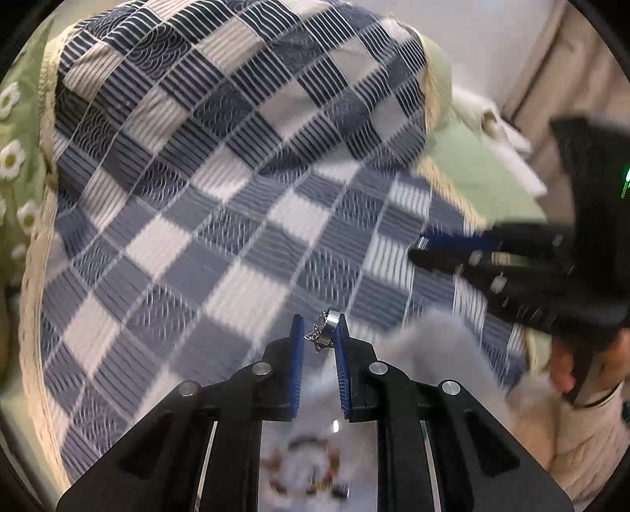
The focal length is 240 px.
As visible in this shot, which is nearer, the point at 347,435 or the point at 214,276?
the point at 347,435

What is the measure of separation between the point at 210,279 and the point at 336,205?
22.2cm

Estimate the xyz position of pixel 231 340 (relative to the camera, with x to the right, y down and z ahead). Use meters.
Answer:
(-0.085, 0.081, 0.230)

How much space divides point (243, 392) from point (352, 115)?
42.6cm

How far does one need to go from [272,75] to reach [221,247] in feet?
0.863

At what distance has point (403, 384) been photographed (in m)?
0.069

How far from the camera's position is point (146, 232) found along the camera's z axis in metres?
0.276

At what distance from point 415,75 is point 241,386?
554 mm

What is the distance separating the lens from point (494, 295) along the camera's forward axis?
0.088m

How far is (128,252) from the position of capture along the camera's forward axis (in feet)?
0.830

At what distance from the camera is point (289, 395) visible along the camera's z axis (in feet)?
0.230

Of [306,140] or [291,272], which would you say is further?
[306,140]

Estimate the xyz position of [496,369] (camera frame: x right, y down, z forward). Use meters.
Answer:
(0.280, 0.165, 0.267)

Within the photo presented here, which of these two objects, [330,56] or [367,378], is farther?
[330,56]

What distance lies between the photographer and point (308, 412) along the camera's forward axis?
0.205 metres

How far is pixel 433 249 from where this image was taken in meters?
0.141

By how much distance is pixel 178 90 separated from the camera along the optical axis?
9.12 inches

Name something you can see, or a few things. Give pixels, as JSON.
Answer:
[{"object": "silver star-charm ring", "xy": [326, 329]}]
